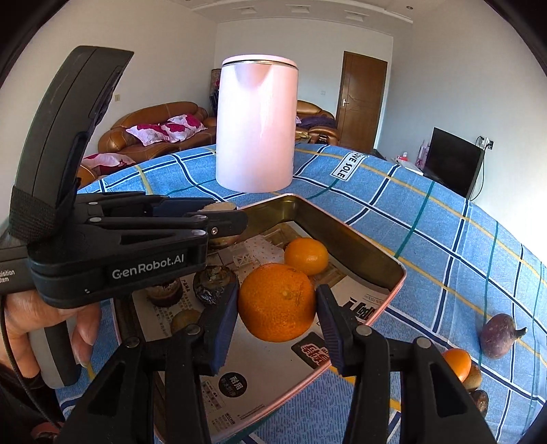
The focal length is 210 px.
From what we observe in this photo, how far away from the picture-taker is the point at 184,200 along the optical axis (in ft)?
0.50

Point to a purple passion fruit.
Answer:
[497,335]

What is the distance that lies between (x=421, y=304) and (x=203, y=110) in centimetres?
387.0

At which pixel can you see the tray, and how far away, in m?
[362,253], 0.180 m

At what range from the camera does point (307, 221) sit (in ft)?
0.76

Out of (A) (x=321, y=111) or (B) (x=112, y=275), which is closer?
(B) (x=112, y=275)

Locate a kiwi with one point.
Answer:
(474, 377)

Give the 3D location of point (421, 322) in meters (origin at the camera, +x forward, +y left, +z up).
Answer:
(0.152, -0.138, -0.083)

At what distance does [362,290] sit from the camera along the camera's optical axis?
0.18 metres

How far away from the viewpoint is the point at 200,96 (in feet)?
10.66

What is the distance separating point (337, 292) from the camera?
7.09 inches

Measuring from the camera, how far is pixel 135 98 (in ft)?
6.33

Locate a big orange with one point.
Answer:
[277, 302]

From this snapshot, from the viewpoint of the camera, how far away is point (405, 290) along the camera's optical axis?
0.599ft

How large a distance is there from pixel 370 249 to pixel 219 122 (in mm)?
280

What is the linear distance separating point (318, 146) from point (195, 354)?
0.44 metres

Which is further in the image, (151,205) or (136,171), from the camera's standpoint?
(136,171)

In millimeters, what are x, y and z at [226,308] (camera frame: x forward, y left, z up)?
(93, 23, -35)

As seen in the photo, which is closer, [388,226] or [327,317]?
[327,317]

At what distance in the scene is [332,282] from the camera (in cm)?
19.0

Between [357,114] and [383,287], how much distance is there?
4407 mm
